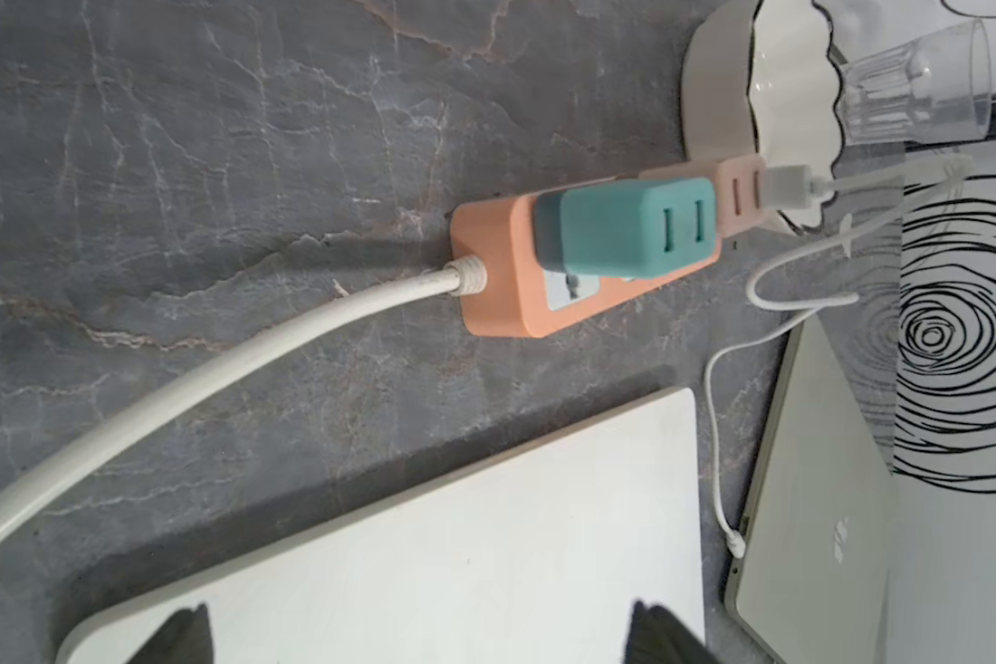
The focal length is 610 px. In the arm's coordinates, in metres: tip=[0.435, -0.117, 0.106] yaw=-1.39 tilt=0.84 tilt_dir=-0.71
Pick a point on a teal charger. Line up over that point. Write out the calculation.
Teal charger: at (630, 228)
Going straight down, the gripper lands at: (187, 489)
Gap right in the image ≈ 0.106 m
Gap up in the image ≈ 0.069 m
Image right, in the arm's axes = (cos(yaw), sin(yaw)) = (cos(-1.39), sin(-1.39)) = (0.180, -0.984)
Image up, in the arm's axes = (-sin(yaw), cos(yaw)) = (0.984, 0.180)
Move = gap right × image right + gap up × image up = 0.106 × (0.180, -0.984) + 0.069 × (0.984, 0.180) = (0.087, -0.092) m
New position = tip + move = (0.435, -0.117) + (0.087, -0.092) = (0.522, -0.209) m
Distance to move = √(0.087² + (-0.092)²) = 0.127 m
Lined up already (within 0.02 m)? 0.127 ≥ 0.02, so no
